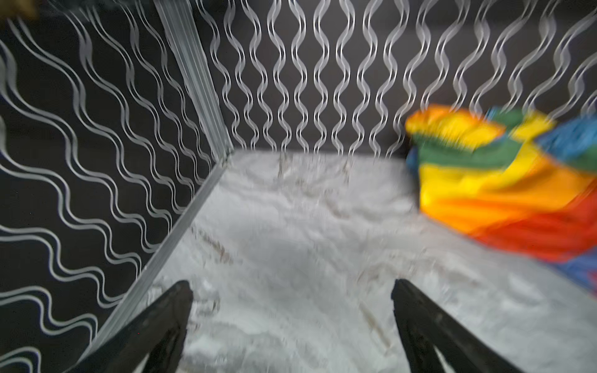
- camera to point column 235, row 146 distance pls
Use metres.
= 0.550
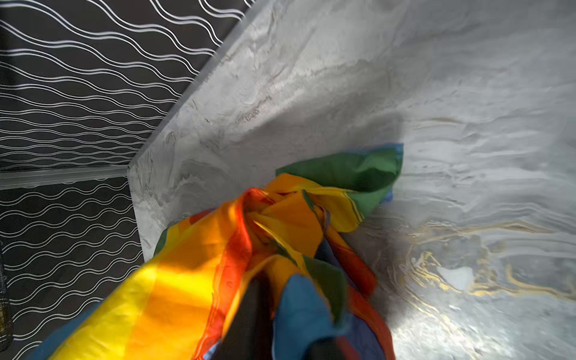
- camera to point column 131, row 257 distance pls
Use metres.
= 0.709
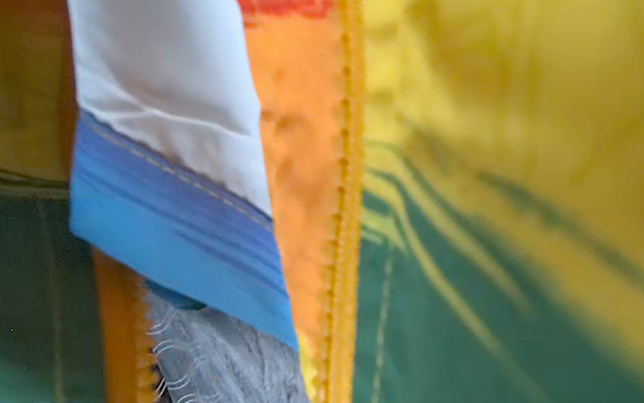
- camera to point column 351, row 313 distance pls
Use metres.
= 0.081
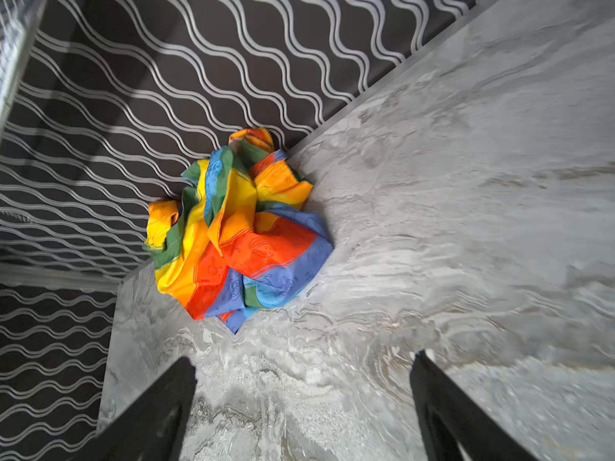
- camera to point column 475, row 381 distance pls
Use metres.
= 0.220
